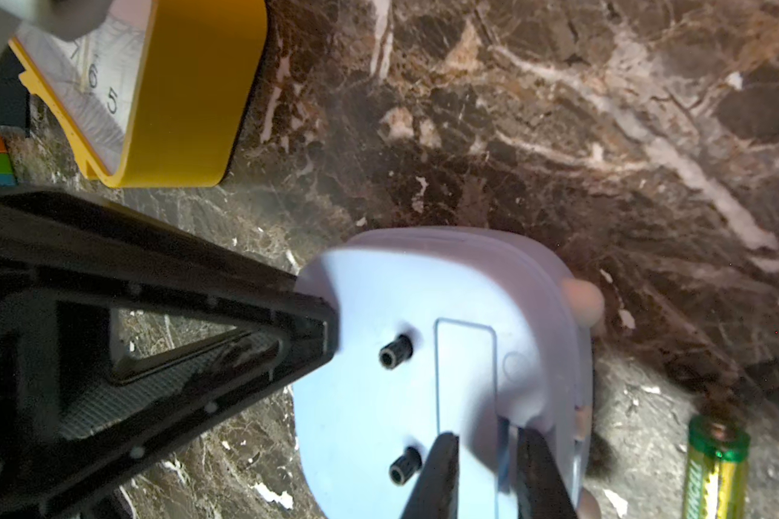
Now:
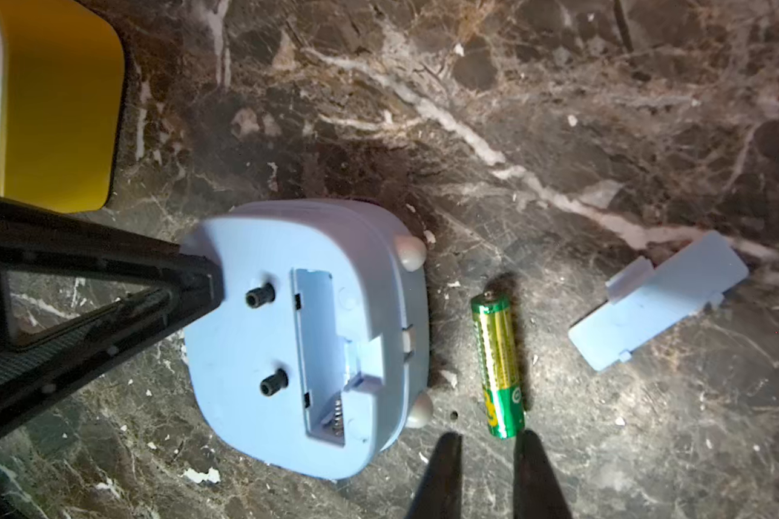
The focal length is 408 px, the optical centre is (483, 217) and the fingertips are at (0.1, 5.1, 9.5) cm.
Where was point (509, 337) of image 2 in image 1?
[742, 498]
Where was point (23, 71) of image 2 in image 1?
[165, 31]
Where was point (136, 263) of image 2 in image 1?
[248, 303]
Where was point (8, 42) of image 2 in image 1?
out of view
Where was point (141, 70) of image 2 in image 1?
[283, 43]
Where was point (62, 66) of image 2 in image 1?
[205, 29]
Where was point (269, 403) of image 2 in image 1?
[398, 494]
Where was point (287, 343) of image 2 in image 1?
[424, 418]
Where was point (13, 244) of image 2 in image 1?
[120, 275]
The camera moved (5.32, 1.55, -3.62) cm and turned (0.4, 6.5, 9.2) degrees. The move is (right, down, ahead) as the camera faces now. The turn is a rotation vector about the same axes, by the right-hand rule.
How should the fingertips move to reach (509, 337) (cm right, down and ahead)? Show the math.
Same point in image 1: (742, 498)
Lens distortion: small
With the camera's turn undone = (742, 498) rotated by (-0.4, -6.5, -9.2) degrees = (720, 444)
Disparity in x = 720 - 509 = 211 px
Pixels from centre = 720 - 483 = 237 px
Depth = (focal length * move right - pixels from centre * move ahead) / disparity = (408 * 5.32 - 237 * (-3.62)) / 211 = (2170.56 - (-857.94)) / 211 = 3028.5 / 211 = 14.4 cm
Right of the camera ≈ 0.9 cm
Down from the camera ≈ 4.0 cm
From the fingertips = (right, down, depth) - fingertips = (0.9, 4.0, 14.4) - (0.1, 5.1, 9.5) = (0.8, -1.1, 4.9) cm
If I closed now, would that point be between the fingertips? no
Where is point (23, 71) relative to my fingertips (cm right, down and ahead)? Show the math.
Same point in image 1: (165, 31)
Lens distortion: small, but non-square pixels can throw off triangulation
Estimated depth ≈ 17.1 cm
Right of the camera ≈ -19.4 cm
Down from the camera ≈ -5.8 cm
From the fingertips = (right, down, depth) - fingertips = (-19.4, -5.8, 17.1) - (0.1, 5.1, 9.5) = (-19.5, -10.9, 7.6) cm
If I closed now, would that point be between the fingertips? no
